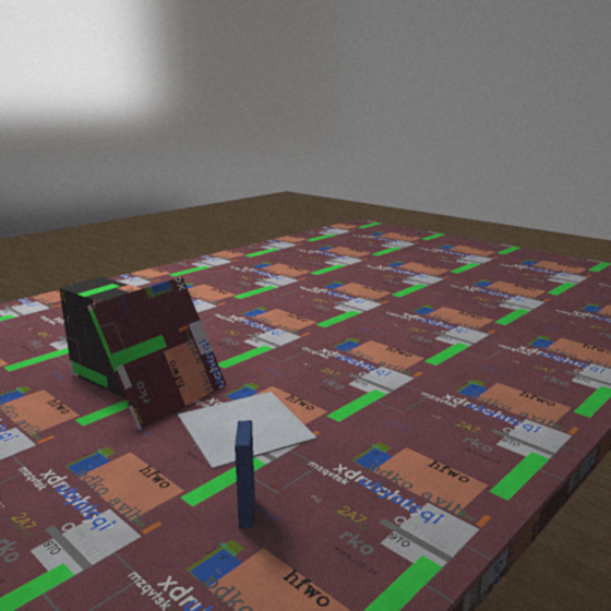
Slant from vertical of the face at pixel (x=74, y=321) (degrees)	0
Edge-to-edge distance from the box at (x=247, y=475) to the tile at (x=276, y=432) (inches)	2.0
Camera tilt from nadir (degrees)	70
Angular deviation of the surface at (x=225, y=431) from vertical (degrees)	90
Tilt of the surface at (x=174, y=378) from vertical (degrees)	28
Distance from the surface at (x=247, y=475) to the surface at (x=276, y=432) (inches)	5.6
